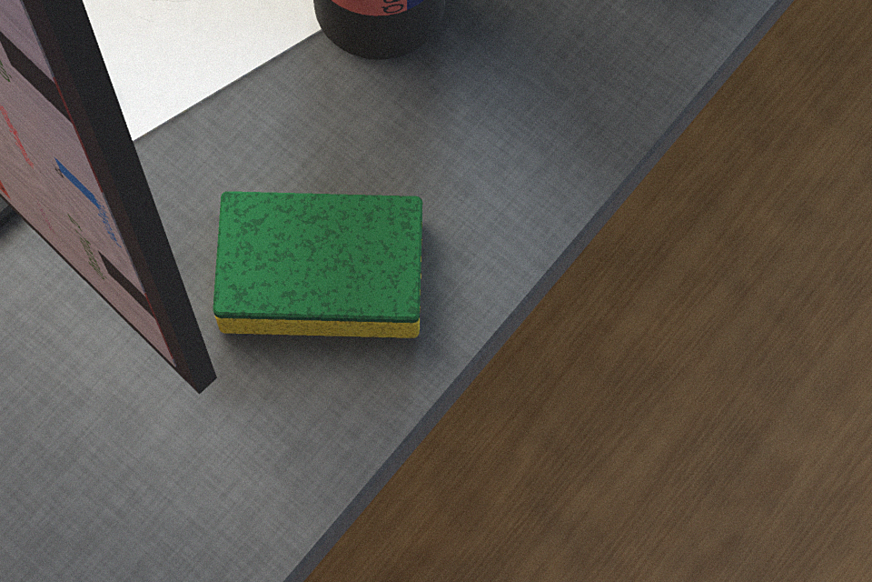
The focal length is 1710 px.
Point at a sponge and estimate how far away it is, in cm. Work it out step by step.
Position in the image: (319, 265)
Edges: (216, 261), (421, 267)
Span in the image = √((421 − 216)² + (267 − 261)²) = 205 px
Actual span ≈ 8.5 cm
Depth = focal length × actual span / span in the image = 1710 × 8.5 / 205 = 70.9 cm
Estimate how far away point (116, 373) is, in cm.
71.8
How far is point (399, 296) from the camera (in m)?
0.70
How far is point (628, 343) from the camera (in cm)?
138.9
